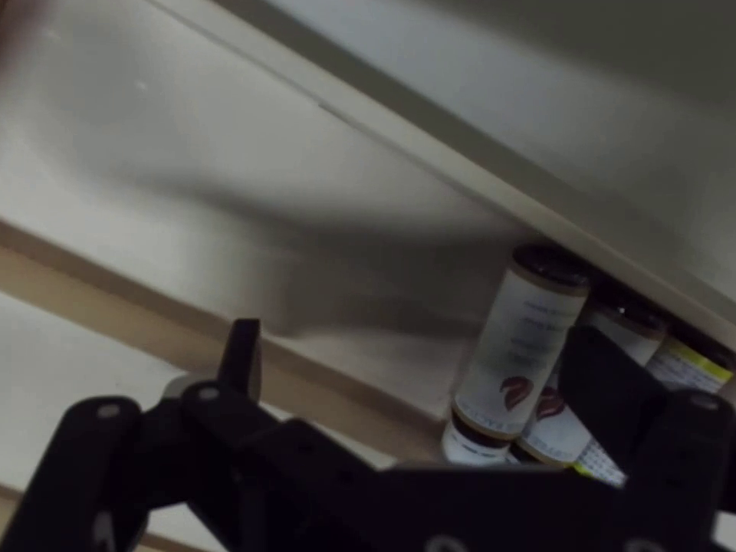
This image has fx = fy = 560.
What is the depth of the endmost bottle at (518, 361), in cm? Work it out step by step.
Actual span ≈ 2.3 cm
Opposite edges: (477, 344), (549, 375)
Apparent span = √((549 - 477)² + (375 - 344)²) = 78 px
Distance from the camera = focal length × actual span / apparent span = 560 × 2.3 / 78 = 16.5 cm
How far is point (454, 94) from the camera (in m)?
0.151
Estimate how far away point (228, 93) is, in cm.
14.6
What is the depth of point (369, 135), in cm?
15.2
